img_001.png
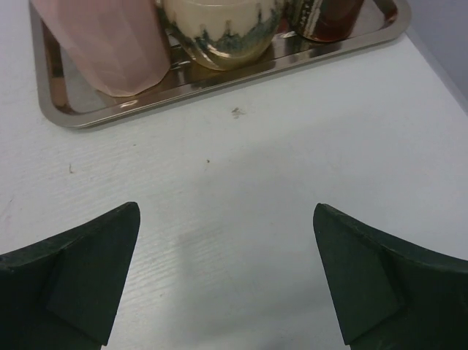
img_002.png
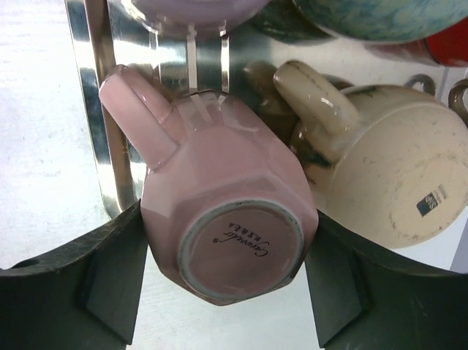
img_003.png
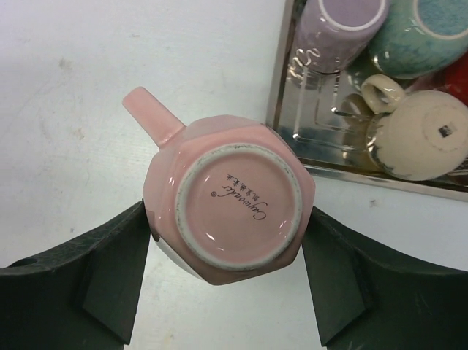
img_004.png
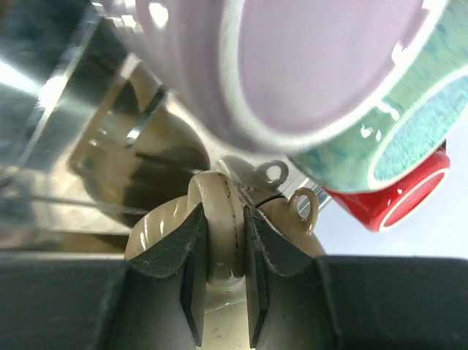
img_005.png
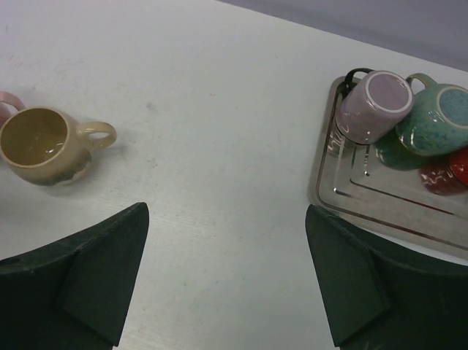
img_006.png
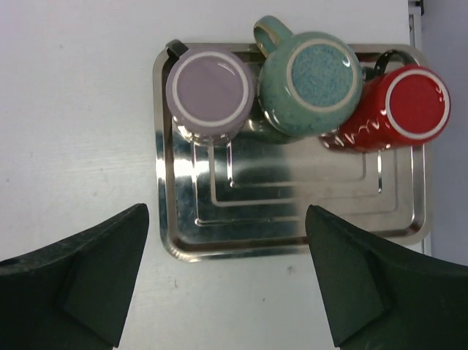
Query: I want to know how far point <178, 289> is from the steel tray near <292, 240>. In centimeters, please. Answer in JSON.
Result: {"value_cm": 15.3}
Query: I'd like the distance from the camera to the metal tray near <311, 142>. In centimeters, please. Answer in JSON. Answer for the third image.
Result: {"value_cm": 37.8}
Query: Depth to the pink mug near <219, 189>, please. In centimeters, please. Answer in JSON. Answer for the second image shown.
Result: {"value_cm": 10.2}
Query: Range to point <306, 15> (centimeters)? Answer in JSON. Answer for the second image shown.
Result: {"value_cm": 15.6}
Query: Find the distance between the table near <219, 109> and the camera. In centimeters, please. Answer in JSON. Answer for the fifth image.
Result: {"value_cm": 48.1}
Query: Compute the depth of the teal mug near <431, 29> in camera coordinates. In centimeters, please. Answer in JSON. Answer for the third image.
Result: {"value_cm": 29.7}
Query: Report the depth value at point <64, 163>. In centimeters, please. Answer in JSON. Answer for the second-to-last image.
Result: {"value_cm": 35.8}
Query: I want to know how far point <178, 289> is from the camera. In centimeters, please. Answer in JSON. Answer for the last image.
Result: {"value_cm": 35.0}
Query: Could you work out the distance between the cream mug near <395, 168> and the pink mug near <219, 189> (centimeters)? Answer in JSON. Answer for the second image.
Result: {"value_cm": 9.0}
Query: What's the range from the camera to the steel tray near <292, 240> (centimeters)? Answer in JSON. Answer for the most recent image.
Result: {"value_cm": 36.2}
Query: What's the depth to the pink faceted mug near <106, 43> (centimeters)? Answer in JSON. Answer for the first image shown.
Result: {"value_cm": 20.2}
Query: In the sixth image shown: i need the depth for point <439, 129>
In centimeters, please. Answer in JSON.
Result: {"value_cm": 28.7}
